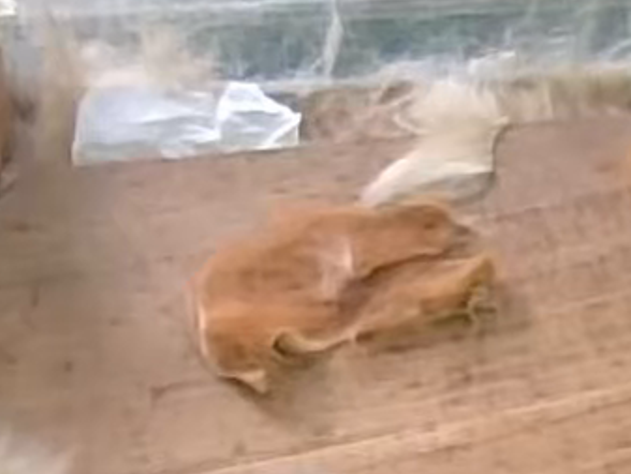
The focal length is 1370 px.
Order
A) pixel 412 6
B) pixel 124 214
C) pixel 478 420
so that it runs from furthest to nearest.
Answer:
pixel 412 6 > pixel 124 214 > pixel 478 420

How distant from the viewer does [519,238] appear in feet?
1.989

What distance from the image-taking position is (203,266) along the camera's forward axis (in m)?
0.595

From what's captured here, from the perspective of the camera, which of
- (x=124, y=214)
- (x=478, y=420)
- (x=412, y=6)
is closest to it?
(x=478, y=420)

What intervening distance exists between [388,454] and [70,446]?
0.122 m

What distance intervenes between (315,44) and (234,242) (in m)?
0.141

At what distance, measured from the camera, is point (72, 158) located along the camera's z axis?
0.666 m

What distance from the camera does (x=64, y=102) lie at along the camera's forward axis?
0.689 m

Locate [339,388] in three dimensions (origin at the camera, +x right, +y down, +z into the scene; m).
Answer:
(0.010, 0.060, 0.552)

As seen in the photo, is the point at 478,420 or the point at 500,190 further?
the point at 500,190

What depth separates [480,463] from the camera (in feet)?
1.723

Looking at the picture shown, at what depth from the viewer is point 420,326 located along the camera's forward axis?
1.850ft

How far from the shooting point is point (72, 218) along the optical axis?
2.056 ft

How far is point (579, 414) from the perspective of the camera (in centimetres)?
53.8

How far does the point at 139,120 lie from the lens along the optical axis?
0.677 metres

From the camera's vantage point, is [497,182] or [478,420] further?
[497,182]

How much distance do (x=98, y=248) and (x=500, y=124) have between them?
201 millimetres

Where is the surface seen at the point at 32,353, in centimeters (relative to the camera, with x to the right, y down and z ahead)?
(-11.6, 4.7, 57.2)

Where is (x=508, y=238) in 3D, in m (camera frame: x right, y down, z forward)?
(0.086, 0.001, 0.606)

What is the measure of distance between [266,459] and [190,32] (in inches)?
9.82

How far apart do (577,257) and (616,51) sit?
0.144 m

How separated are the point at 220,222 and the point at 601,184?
17.7 centimetres
